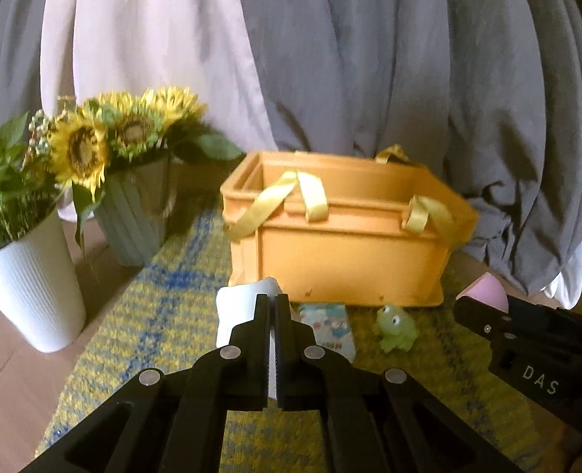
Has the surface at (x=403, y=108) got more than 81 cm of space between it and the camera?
No
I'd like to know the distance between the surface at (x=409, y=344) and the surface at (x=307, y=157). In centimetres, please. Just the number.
30.3
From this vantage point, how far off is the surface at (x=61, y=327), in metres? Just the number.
0.200
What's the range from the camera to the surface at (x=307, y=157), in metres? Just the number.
0.396
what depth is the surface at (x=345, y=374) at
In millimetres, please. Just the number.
67
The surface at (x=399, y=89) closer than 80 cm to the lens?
Yes
